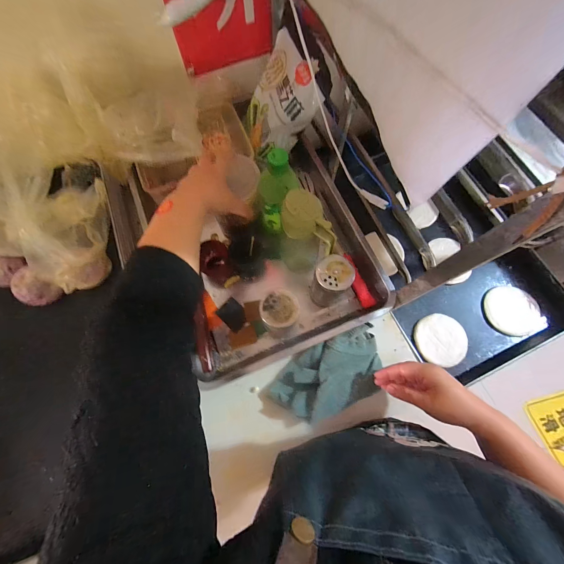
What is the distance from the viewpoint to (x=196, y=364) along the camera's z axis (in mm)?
443

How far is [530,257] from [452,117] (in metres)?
0.609

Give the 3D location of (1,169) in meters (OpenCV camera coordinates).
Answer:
(-0.485, -0.195, 0.450)

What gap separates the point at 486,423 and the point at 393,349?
182 millimetres

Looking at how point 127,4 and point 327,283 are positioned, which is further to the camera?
point 127,4

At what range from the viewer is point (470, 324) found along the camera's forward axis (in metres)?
0.633

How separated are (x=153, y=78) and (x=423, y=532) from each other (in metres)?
0.791

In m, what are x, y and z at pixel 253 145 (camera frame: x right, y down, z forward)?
(-0.059, -0.287, 0.548)

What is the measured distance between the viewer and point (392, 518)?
183 millimetres

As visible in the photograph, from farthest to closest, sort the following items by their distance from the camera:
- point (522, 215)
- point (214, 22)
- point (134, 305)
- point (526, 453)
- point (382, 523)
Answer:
point (214, 22) > point (134, 305) > point (526, 453) > point (522, 215) > point (382, 523)

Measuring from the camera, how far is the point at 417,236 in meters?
0.505

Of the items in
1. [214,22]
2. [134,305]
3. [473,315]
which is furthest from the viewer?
[473,315]

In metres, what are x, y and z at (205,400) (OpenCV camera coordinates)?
(-0.128, 0.198, 0.434)

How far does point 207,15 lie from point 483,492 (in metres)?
0.818

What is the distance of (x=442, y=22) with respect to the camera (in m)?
0.216

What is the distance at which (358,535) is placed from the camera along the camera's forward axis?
17.2cm

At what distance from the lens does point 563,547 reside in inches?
7.05

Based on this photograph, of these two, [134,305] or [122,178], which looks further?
[122,178]

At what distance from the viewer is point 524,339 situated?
2.040 feet

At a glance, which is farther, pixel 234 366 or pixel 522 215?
pixel 234 366

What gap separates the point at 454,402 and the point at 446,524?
0.631ft

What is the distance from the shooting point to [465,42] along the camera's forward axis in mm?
204

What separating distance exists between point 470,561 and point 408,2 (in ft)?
1.427
